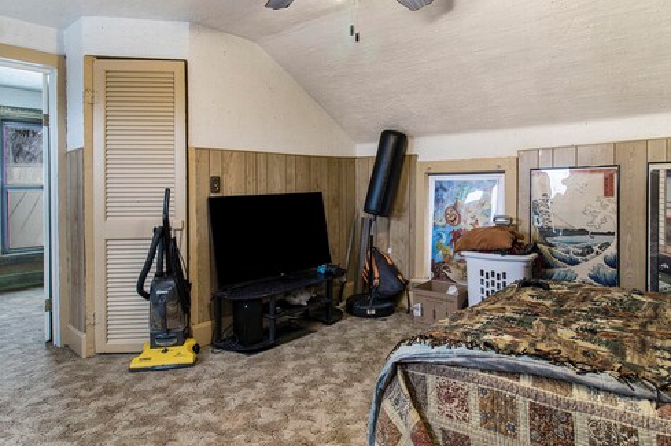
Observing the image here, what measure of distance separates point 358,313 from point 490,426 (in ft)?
8.94

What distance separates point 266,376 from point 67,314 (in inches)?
68.7

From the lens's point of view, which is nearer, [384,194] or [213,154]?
[213,154]

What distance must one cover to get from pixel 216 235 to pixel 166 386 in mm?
1048

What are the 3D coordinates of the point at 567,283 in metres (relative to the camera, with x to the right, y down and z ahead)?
(1.27, 0.33, 2.34)

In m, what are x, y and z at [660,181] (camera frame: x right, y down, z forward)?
(2.13, -0.27, 2.76)

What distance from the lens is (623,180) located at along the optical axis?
9.54 ft

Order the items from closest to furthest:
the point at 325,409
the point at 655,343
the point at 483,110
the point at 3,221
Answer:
the point at 655,343, the point at 325,409, the point at 483,110, the point at 3,221

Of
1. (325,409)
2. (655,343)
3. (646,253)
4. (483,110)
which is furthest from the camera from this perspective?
(483,110)

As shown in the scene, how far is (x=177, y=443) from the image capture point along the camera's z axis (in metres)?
2.10

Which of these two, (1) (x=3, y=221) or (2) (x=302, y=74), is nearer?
(2) (x=302, y=74)

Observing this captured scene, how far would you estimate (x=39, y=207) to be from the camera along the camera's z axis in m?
5.56

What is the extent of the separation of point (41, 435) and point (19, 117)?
4.56 metres

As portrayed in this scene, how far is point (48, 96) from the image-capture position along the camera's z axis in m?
3.37

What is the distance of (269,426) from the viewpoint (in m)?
2.23

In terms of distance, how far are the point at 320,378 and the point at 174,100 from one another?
7.05 feet

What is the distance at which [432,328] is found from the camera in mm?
1602

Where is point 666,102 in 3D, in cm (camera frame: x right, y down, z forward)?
(210, -77, 265)

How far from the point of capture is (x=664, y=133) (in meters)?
2.75

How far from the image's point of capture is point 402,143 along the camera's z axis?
402cm

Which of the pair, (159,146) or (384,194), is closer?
(159,146)

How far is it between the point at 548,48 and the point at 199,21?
2386 mm

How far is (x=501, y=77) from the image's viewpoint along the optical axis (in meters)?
2.98
